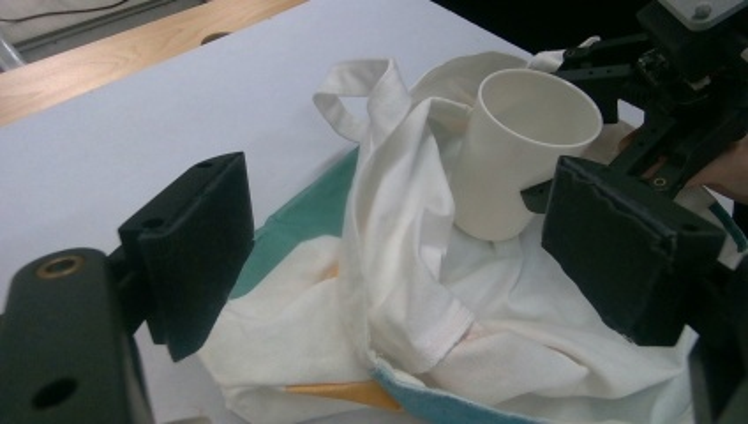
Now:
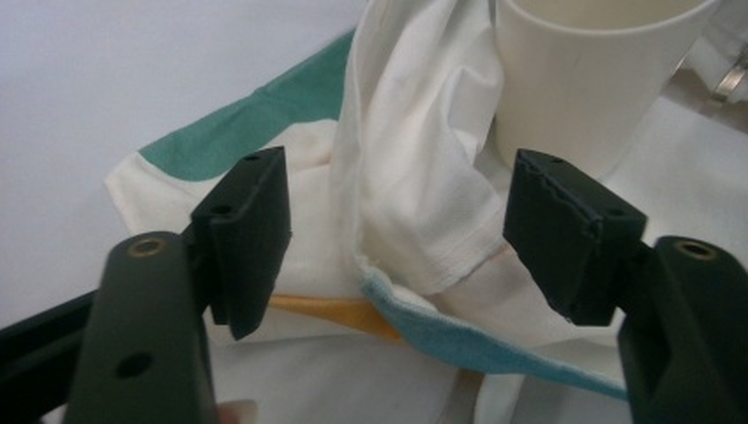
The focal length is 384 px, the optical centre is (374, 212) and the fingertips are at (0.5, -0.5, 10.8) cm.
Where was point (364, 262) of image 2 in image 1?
[373, 356]
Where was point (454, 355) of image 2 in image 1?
[442, 417]
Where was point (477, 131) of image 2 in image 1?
[439, 245]
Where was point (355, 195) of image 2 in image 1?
[363, 308]
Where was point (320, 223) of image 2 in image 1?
[333, 324]
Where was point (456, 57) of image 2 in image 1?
[419, 192]
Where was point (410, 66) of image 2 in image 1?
[388, 206]
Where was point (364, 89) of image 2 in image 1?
[359, 227]
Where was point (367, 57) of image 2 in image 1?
[361, 202]
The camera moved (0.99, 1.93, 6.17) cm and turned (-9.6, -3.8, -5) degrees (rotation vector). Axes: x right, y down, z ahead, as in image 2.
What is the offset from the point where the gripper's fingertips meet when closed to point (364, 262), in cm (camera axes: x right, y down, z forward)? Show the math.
In image 1: (373, 356)
Lens distortion: small
Corrected for the turn = (373, 356) rotated by (9.6, 3.8, 5) degrees = (389, 287)
Disparity in x = 389 - 364 = 25 px
Pixels from centre = 389 - 374 = 15 px
Depth = (focal length * move right - pixels from centre * move ahead) / disparity = (384 * 0.99 - 15 * 6.17) / 25 = (380.16 - 92.55) / 25 = 287.61 / 25 = 11.5 cm
Right of the camera = (x - centre x) * depth / focal length = (364 - 374) * 11.5 / 384 = -0.3 cm
Down from the camera = (y - centre y) * depth / focal length = (262 - 212) * 11.5 / 384 = 1.5 cm
Offset = (right, down, depth) - fingertips = (-0.3, 1.5, 11.5) - (0.5, -0.5, 10.8) = (-0.8, 2.0, 0.7) cm
Between the fingers? no
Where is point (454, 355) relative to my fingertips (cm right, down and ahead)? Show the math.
In image 1: (442, 417)
Lens distortion: small
Corrected for the turn = (442, 417) rotated by (9.6, 3.8, 5) degrees = (448, 348)
Disparity in y = 348 - 355 = -7 px, too small to triangulate
Depth ≈ 13.8 cm
Right of the camera = (x - centre x) * depth / focal length = (454 - 374) * 13.8 / 384 = 2.9 cm
Down from the camera = (y - centre y) * depth / focal length = (355 - 212) * 13.8 / 384 = 5.1 cm
Offset = (right, down, depth) - fingertips = (2.9, 5.1, 13.8) - (0.5, -0.5, 10.8) = (2.4, 5.6, 3.0) cm
Between the fingers? no
